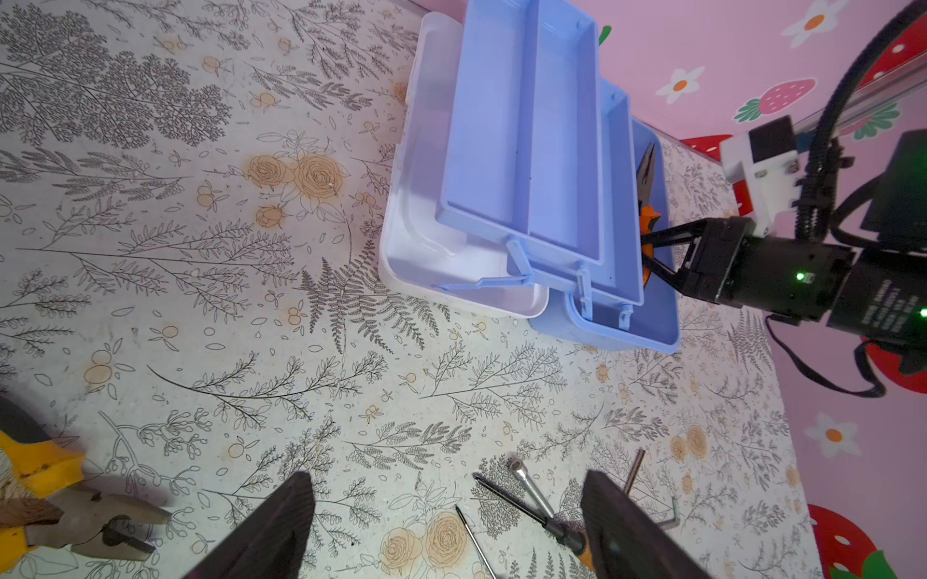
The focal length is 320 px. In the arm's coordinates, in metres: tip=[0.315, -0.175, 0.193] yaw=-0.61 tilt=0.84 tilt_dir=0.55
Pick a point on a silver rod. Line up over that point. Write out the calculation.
Silver rod: at (529, 484)
Going straight down, the gripper lands at: (351, 437)
Offset right in the picture ≈ 0.164 m
Offset up in the picture ≈ -0.046 m
Picture right, in the arm's axes = (cos(yaw), sin(yaw)) = (cos(-0.61), sin(-0.61)) = (0.820, -0.573)
Picture up, in the arm's axes = (-sin(yaw), cos(yaw)) = (0.573, 0.820)
Move = offset right × picture right + offset up × picture up = 0.164 × (0.820, -0.573) + (-0.046) × (0.573, 0.820) = (0.108, -0.132) m
Goal = tip + move = (0.315, -0.175) + (0.108, -0.132) = (0.423, -0.307) m
Distance to move = √(0.108² + (-0.132)²) = 0.171 m
Lined up already (within 0.02 m)? 0.171 ≥ 0.02, so no
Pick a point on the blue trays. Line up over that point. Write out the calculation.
Blue trays: at (522, 126)
Going straight down, the gripper lands at: (351, 437)
Offset right in the picture ≈ 0.090 m
Offset up in the picture ≈ 0.209 m
Picture right, in the arm's axes = (cos(yaw), sin(yaw)) = (cos(-0.61), sin(-0.61)) = (0.820, -0.573)
Picture up, in the arm's axes = (-sin(yaw), cos(yaw)) = (0.573, 0.820)
Move = offset right × picture right + offset up × picture up = 0.090 × (0.820, -0.573) + 0.209 × (0.573, 0.820) = (0.194, 0.120) m
Goal = tip + move = (0.315, -0.175) + (0.194, 0.120) = (0.509, -0.055) m
Distance to move = √(0.194² + 0.120²) = 0.228 m
Lined up already (within 0.02 m)? 0.228 ≥ 0.02, so no
